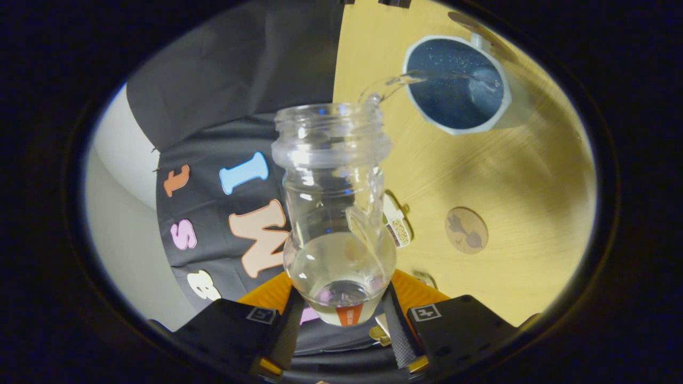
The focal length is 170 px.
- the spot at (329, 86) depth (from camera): 81 centimeters.
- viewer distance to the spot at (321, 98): 88 centimeters.
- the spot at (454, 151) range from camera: 20 centimeters.
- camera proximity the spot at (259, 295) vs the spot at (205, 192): The spot at (259, 295).
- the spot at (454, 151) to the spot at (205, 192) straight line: 113 centimeters.
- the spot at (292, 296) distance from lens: 9 centimeters.
